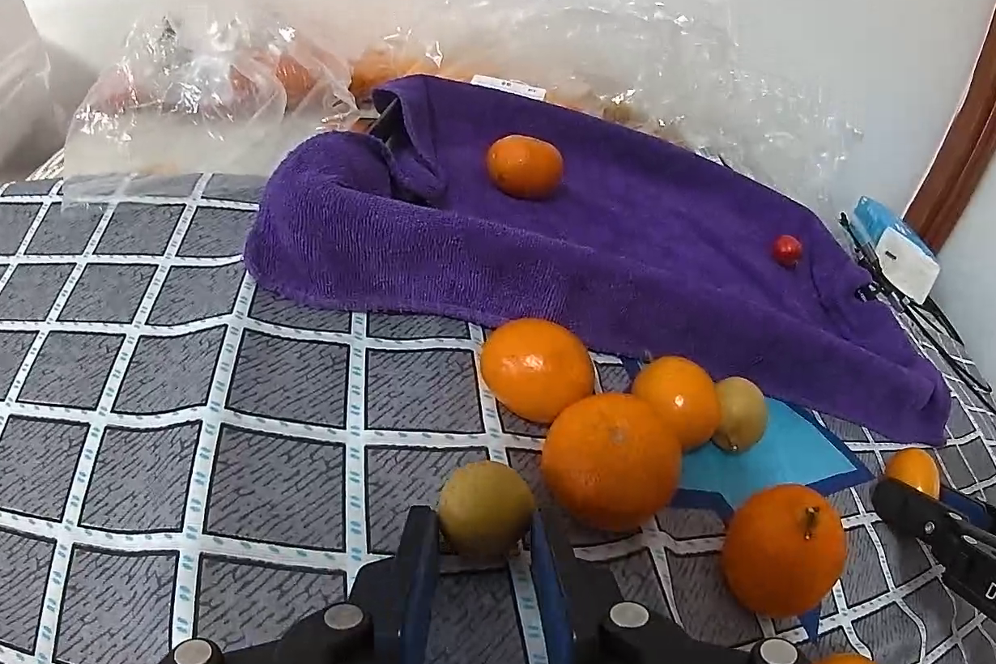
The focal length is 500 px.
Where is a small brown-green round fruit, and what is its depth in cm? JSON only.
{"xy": [483, 506], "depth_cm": 11.6}
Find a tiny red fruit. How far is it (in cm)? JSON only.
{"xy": [785, 247], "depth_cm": 29.2}
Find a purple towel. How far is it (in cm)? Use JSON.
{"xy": [578, 269], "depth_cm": 16.5}
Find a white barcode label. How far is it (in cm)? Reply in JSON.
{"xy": [479, 78], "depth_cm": 32.2}
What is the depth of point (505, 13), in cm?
31.1
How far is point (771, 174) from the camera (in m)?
0.400
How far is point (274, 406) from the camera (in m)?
0.138
